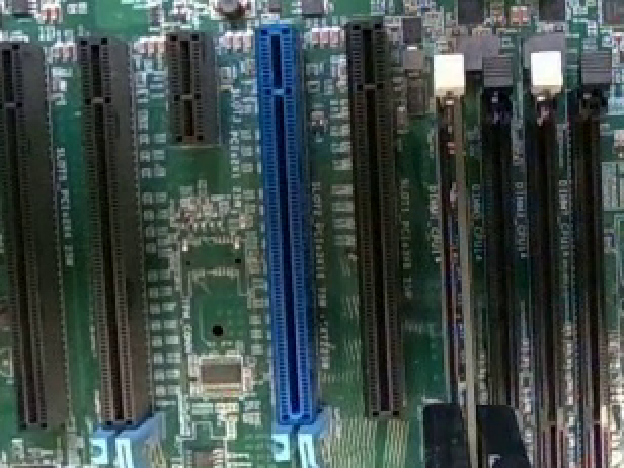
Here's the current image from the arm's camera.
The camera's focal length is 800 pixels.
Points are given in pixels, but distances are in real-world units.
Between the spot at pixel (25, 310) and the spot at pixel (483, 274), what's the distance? 0.107 m
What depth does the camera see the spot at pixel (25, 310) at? 0.194 m from the camera.
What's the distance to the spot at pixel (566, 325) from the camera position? Looks like 0.181 m.
